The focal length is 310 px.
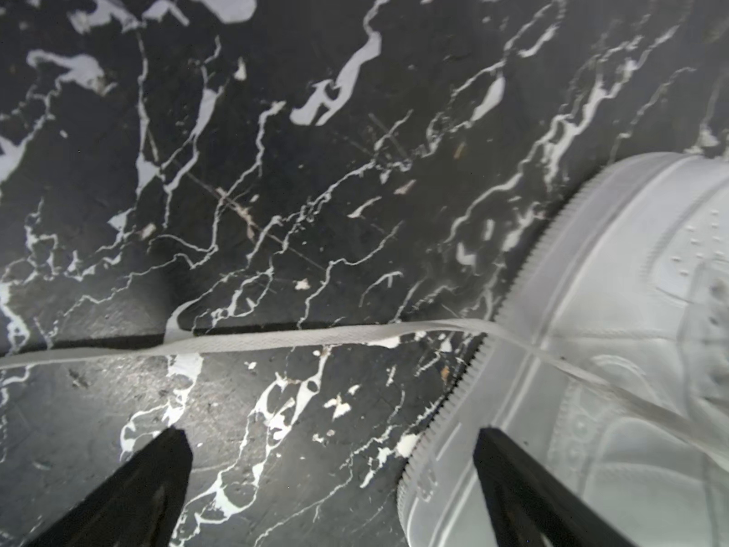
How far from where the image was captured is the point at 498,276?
7.71 inches

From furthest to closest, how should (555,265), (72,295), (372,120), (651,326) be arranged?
(555,265), (651,326), (372,120), (72,295)

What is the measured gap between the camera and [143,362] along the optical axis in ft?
0.394

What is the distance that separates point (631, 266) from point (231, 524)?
23.9cm

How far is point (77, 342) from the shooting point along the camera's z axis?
108 mm

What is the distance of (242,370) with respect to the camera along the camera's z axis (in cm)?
13.9

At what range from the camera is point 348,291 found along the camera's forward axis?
15.4 centimetres

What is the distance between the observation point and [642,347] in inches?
6.35

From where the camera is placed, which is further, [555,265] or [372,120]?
[555,265]

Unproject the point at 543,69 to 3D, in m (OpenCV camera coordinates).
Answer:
(0.096, -0.104, 0.176)

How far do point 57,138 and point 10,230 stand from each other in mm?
34

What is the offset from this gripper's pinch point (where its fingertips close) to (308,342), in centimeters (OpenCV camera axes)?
(-1.7, -1.7, 5.3)

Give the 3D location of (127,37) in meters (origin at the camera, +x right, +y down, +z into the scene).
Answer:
(-0.083, -0.077, 0.096)

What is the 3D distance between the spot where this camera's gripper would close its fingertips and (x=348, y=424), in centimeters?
8.2

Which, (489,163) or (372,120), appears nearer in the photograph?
(372,120)

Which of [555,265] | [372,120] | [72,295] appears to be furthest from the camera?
[555,265]

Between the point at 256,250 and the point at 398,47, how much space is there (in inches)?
4.20

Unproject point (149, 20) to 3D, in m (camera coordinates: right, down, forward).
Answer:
(-0.076, -0.083, 0.098)

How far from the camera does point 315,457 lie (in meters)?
0.167

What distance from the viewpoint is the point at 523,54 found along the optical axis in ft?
0.551

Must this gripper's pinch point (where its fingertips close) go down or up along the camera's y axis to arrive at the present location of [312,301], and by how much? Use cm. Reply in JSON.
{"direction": "up", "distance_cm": 3.6}

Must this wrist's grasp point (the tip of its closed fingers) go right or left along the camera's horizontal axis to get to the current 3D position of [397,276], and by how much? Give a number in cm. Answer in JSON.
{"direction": "right", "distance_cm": 2.7}

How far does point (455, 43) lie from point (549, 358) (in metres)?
0.154

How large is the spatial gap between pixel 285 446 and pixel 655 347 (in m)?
0.184

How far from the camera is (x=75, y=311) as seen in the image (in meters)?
0.106

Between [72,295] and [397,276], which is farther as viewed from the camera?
[397,276]

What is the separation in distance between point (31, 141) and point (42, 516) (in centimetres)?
14.2
